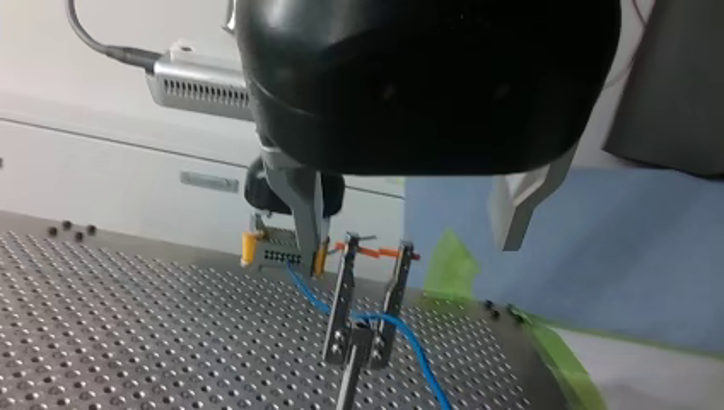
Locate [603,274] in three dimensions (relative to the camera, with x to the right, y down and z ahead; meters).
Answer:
(0.395, 0.089, 0.872)

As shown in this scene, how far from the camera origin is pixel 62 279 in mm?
493

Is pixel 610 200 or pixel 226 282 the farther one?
pixel 610 200

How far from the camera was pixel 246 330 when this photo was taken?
471mm

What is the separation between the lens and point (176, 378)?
1.252ft

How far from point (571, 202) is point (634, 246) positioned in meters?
0.147

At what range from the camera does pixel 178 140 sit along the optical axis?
1089 millimetres

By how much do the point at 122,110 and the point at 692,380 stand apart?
111.1cm

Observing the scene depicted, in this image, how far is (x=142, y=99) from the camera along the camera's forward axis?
3.626ft

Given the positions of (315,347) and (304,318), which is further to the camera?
(304,318)

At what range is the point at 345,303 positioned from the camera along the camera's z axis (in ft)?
0.782

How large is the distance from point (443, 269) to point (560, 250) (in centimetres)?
34.0

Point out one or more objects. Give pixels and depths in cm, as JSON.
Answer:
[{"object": "clip", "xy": [342, 299], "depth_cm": 23.8}]

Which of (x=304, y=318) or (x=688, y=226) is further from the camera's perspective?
(x=688, y=226)

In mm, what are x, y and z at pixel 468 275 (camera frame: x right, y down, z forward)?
(134, 72, 687)

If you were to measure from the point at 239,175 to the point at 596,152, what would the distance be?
0.848m

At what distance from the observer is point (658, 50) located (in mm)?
1144

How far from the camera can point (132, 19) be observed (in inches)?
41.67
